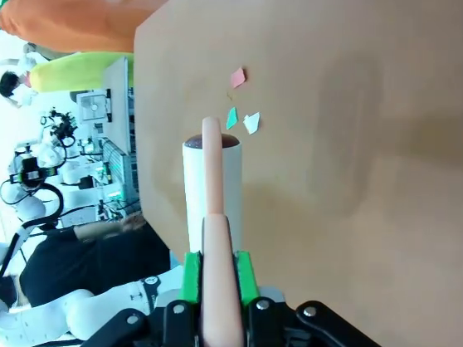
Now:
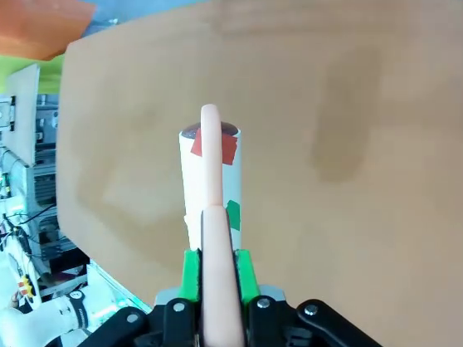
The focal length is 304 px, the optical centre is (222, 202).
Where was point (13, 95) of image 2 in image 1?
[108, 88]
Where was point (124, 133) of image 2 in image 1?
[183, 109]
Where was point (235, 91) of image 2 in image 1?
[274, 40]
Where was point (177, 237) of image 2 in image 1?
hidden
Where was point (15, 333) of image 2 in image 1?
[80, 314]
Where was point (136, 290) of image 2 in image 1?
hidden
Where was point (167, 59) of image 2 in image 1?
[211, 23]
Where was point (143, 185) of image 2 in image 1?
hidden
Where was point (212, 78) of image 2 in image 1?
[252, 31]
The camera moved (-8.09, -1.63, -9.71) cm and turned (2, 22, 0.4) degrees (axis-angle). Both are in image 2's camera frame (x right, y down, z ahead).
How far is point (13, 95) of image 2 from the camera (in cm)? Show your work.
Match in image 1: (108, 88)
Lens distortion: too large to triangulate
Depth by eye ≈ 178.0 cm
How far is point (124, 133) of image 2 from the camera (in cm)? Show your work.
Match in image 1: (183, 109)
Lens distortion: too large to triangulate
Depth by eye ≈ 59.7 cm
